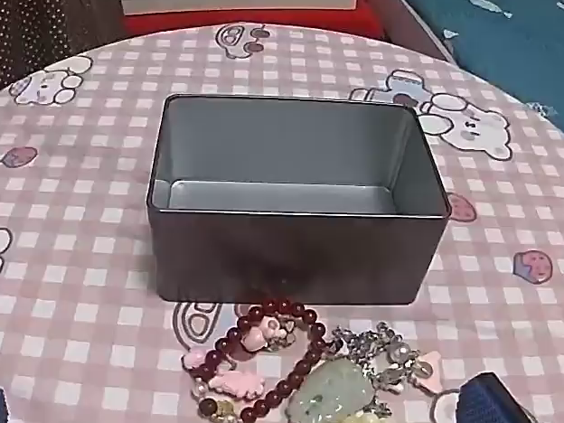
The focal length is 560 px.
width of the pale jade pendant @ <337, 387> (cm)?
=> 2.7
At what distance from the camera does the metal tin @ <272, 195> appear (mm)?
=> 356
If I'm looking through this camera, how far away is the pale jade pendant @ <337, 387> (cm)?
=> 25.7
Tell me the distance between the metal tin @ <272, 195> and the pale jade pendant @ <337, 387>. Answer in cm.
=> 14.0
